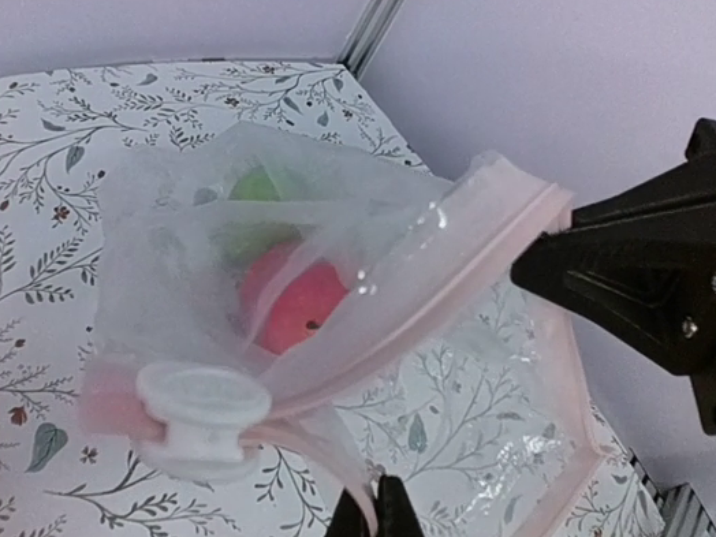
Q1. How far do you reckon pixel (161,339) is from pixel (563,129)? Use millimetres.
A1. Looks like 439 mm.

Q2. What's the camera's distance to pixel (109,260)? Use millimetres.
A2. I'd say 291 mm.

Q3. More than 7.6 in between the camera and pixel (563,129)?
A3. yes

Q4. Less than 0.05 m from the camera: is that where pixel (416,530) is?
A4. no

